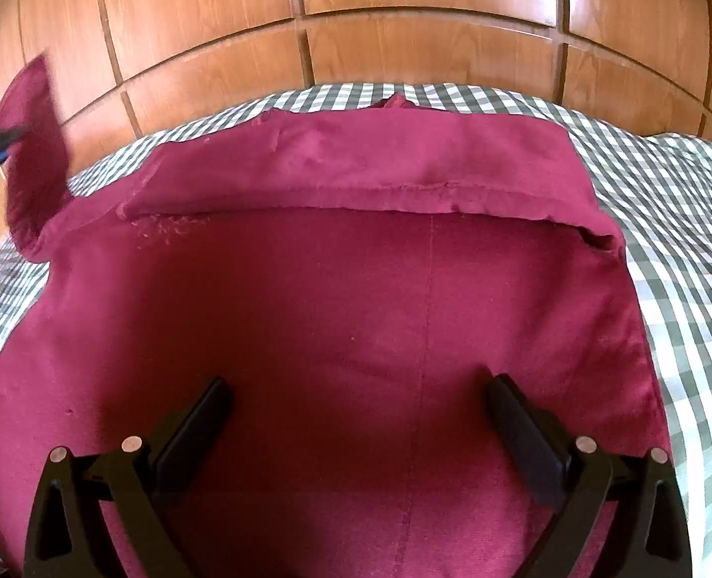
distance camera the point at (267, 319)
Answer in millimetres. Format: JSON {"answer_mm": 127}
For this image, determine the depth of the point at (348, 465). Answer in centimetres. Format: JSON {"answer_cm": 8.8}
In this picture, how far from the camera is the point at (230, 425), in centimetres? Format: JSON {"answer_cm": 9.9}
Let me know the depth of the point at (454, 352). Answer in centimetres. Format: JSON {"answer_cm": 10.9}
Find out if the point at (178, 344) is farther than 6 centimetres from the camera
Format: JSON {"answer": true}
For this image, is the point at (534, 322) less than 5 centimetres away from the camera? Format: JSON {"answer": false}
